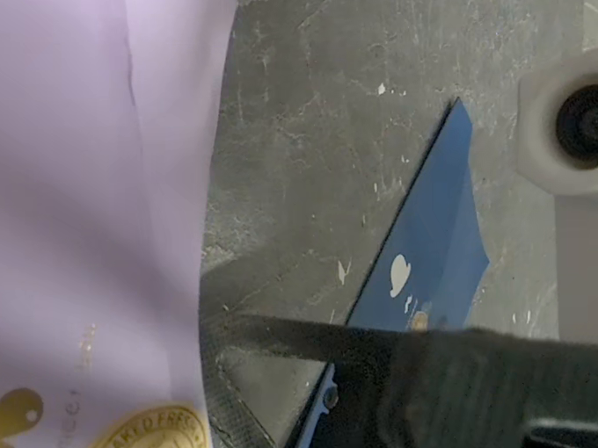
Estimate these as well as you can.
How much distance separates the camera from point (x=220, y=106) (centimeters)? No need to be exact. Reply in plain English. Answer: Point (x=220, y=106) appears at a camera distance of 17 centimeters.
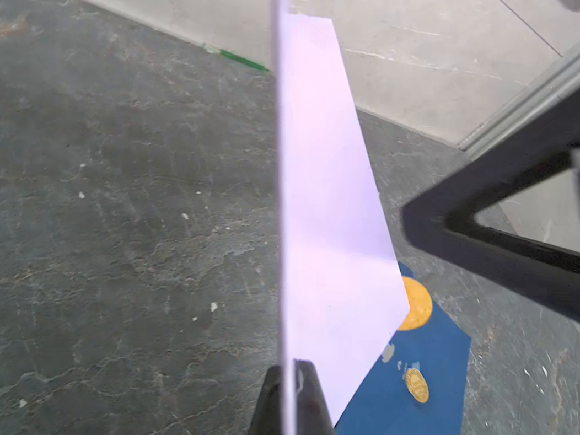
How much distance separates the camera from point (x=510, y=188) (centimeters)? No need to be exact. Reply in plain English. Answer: Point (x=510, y=188) appears at a camera distance of 12 centimeters.
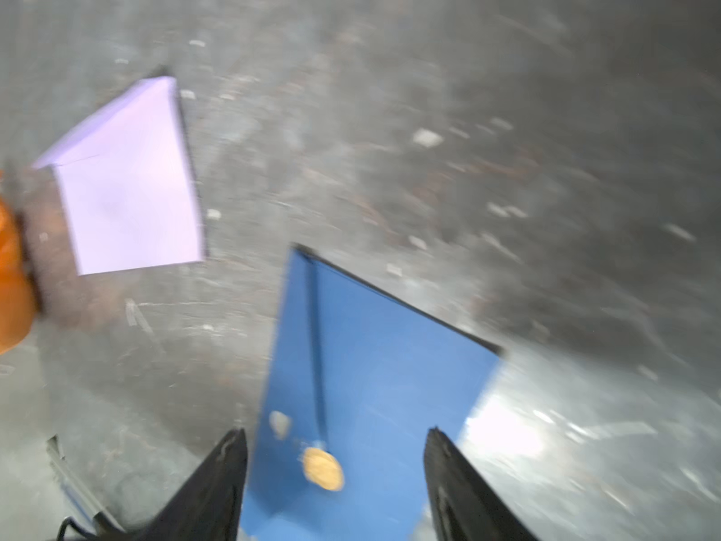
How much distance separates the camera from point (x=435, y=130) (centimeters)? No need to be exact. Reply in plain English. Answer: Point (x=435, y=130) appears at a camera distance of 12 centimeters.
